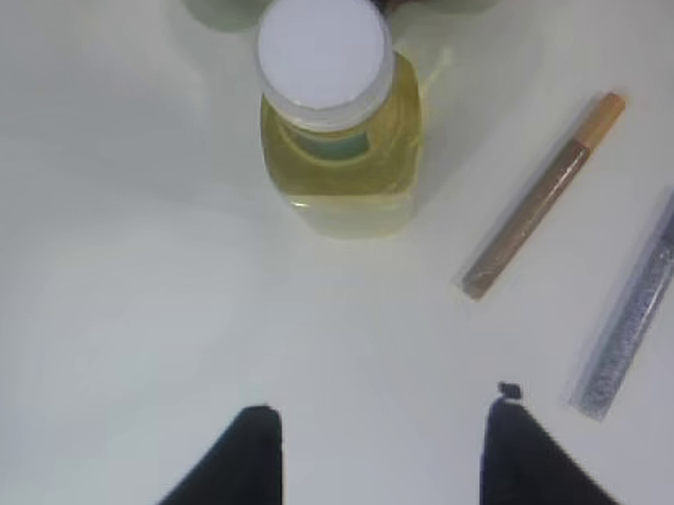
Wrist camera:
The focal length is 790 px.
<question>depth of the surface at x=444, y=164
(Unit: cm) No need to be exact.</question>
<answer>42 cm</answer>
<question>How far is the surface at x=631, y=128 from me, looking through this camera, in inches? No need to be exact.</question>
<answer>17 in</answer>
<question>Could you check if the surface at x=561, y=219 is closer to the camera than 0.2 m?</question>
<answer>no</answer>
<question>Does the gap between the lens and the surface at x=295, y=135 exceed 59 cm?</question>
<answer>no</answer>
